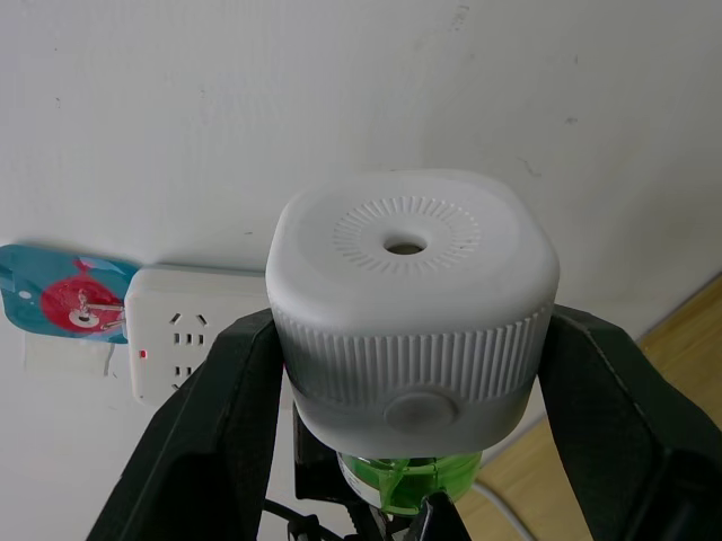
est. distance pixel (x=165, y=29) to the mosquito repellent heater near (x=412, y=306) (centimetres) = 15.7
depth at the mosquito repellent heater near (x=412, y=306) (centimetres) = 7.1
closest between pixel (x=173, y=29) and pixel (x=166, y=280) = pixel (x=173, y=29)
